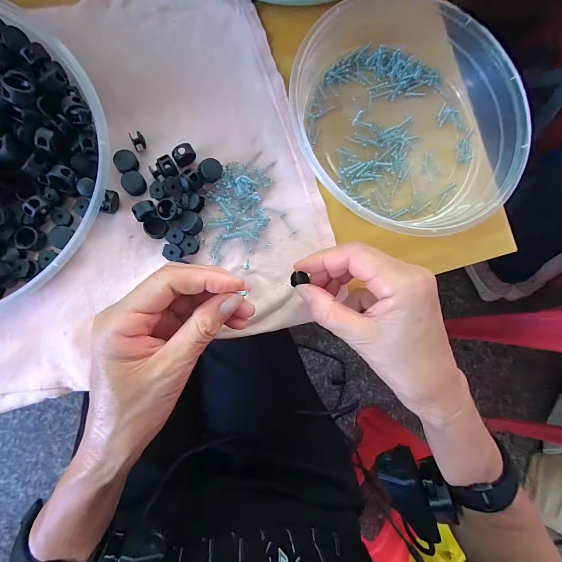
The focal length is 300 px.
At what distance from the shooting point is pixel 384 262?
7.78 inches

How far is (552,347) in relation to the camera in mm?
637

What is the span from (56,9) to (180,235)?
20.6cm

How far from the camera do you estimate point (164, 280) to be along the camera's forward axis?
0.168 metres

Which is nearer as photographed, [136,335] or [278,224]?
[136,335]

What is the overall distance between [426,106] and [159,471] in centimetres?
46.5

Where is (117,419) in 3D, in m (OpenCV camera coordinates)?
(-0.091, 0.077, 0.166)

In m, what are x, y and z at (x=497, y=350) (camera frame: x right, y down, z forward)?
(0.607, 0.195, 0.876)

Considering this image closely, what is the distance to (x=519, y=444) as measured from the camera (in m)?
0.886

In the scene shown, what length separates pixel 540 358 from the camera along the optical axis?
0.863 metres

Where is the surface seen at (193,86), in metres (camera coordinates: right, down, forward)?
(-0.075, -0.166, 0.259)

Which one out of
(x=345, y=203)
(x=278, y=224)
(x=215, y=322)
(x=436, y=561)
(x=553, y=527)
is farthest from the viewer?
(x=553, y=527)

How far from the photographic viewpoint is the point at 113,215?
9.25 inches

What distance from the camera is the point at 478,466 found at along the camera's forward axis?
0.210m

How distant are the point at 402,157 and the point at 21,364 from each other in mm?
350

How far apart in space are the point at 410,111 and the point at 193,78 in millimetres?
198

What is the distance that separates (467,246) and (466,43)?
18.3 cm

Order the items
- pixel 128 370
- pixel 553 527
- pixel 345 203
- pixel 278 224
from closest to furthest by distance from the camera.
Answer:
pixel 128 370 < pixel 345 203 < pixel 278 224 < pixel 553 527

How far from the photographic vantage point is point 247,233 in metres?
0.250

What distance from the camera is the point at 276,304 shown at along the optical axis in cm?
25.0

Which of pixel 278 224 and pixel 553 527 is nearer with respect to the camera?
pixel 278 224

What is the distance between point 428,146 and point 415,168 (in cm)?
2.8

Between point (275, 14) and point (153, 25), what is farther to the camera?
point (275, 14)
